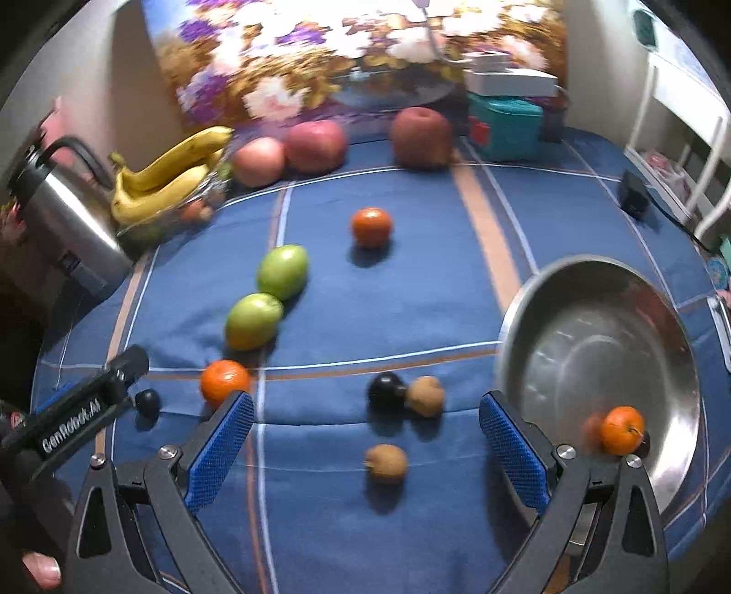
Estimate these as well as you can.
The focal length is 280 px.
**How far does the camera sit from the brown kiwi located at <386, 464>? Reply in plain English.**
From where the picture was taken, the brown kiwi located at <386, 464> is about 14.4 cm away.

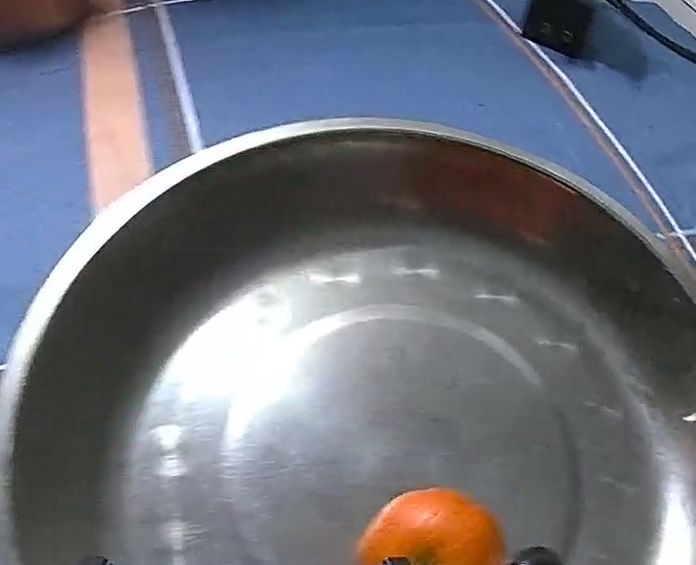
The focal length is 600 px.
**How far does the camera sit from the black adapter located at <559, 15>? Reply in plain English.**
From where the picture was taken, the black adapter located at <559, 15> is about 30.4 cm away.

